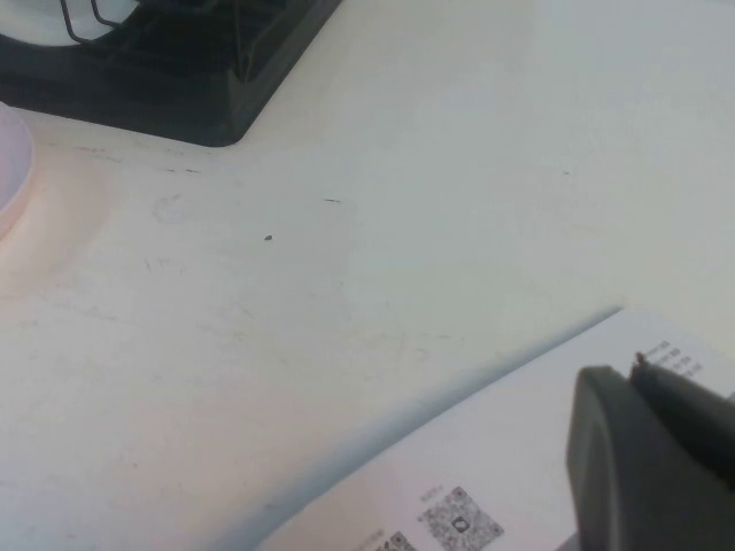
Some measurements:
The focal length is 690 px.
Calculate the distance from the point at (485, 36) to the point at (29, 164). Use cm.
34.9cm

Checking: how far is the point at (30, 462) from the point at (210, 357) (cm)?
7.2cm

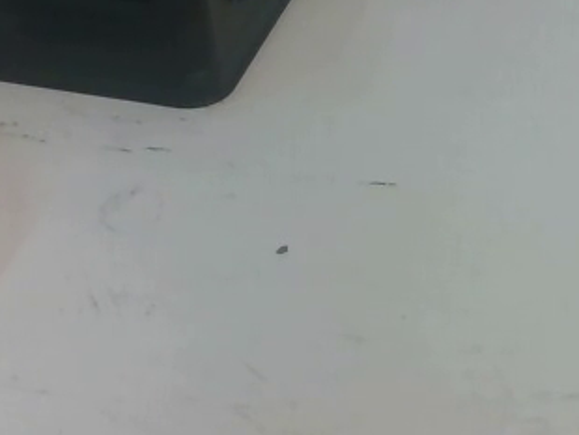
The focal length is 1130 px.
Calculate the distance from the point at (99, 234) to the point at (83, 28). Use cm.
9.1cm

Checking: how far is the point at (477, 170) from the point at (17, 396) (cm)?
16.1cm

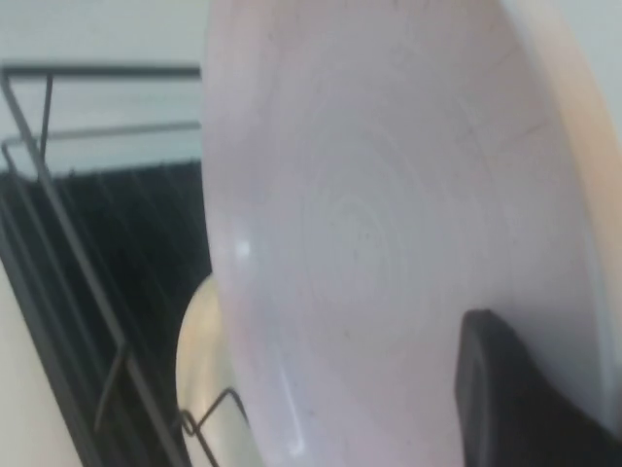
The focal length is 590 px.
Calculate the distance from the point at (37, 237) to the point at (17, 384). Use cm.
10.8cm

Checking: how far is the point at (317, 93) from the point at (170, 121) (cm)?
47.0cm

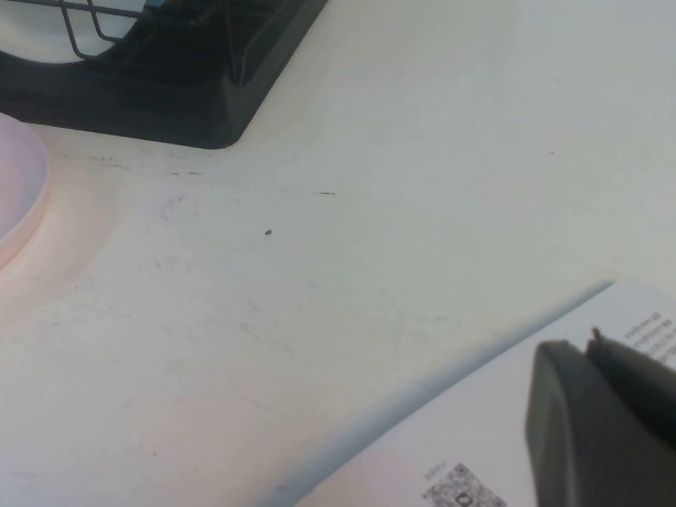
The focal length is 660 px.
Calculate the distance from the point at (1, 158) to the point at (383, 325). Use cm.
24.6cm

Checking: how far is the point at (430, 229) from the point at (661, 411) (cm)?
25.3cm

